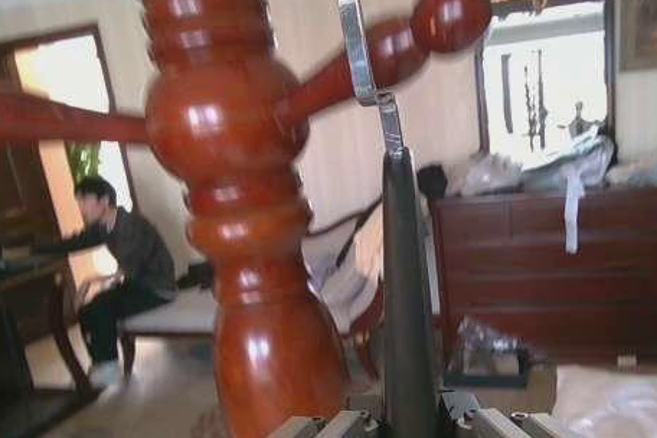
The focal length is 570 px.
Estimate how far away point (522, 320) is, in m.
2.965
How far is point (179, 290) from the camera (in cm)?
360.3
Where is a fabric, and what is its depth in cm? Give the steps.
Location: (126, 300)
Edge pixels: (87, 346), (140, 286)
Apparent span = sqrt((140 - 87)^2 + (346 - 286)^2) = 80 px
True span ≈ 44.0 cm
Distance = focal length * true span / apparent span = 570 * 44.0 / 80 = 313.5 cm
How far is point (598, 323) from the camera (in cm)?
286.3
